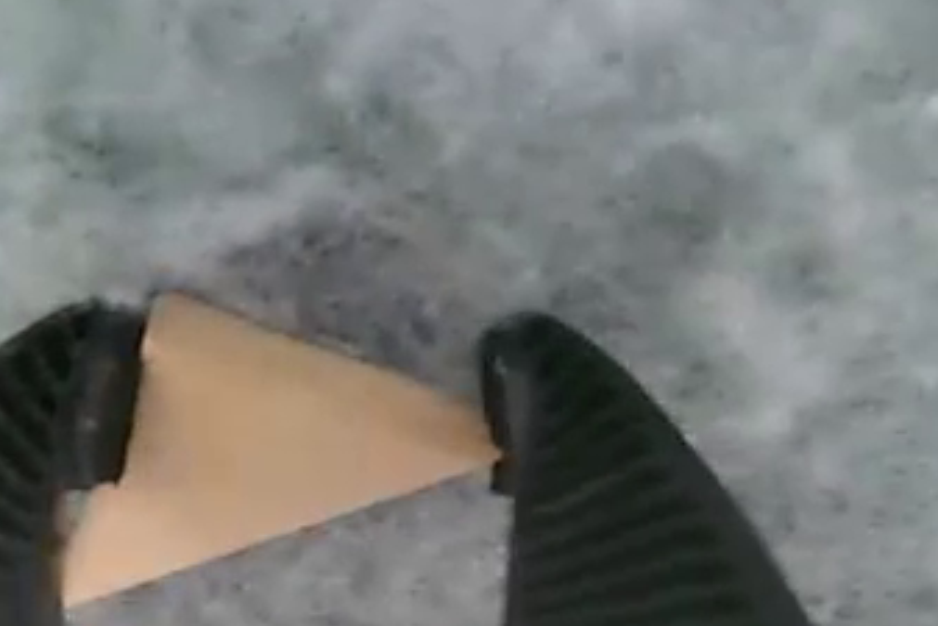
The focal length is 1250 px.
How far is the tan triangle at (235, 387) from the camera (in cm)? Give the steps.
Physical span: about 2.2 cm
Edge pixels: (207, 303), (285, 532)
Apparent span = sqrt((285 - 207)^2 + (532 - 303)^2) = 242 px
Depth = focal length * physical span / apparent span = 1250 * 2.2 / 242 = 11.4 cm
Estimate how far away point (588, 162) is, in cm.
11.3
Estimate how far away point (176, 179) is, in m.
0.112
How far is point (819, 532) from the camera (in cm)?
13.1
